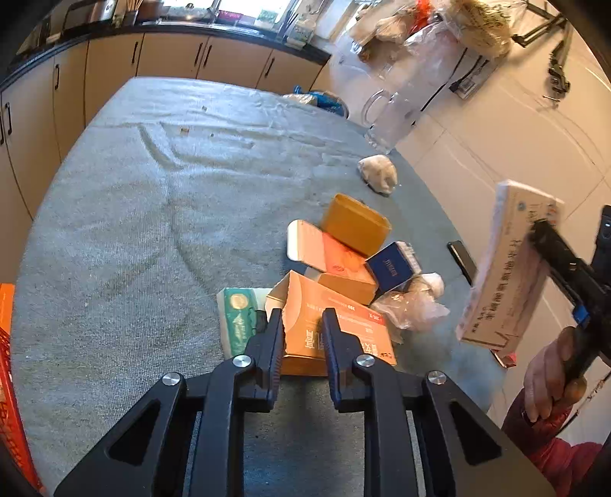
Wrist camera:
Query: In terms of distance to the camera, which is greater: the yellow tub at 353,224 or the black phone at 460,256? Reply in plain English.
Result: My answer is the black phone.
Query: In terms of distance to the camera, which is greater: the white crumpled wad at 378,174 or the blue box at 390,266? Reply in plain English.
Result: My answer is the white crumpled wad.
Query: In terms of distance to the camera, which is greater: the point at 352,449 or the point at 352,58? Reply in plain English.
Result: My answer is the point at 352,58.
Query: In terms of distance to the camera, which is greater: the point at 325,437 or the grey-clothed table at 153,229? Reply in plain English.
Result: My answer is the grey-clothed table at 153,229.
Query: In terms of distance to the camera, which is greater: the green packet at 239,317 or the point at 470,285? Reply in plain English.
Result: My answer is the point at 470,285.
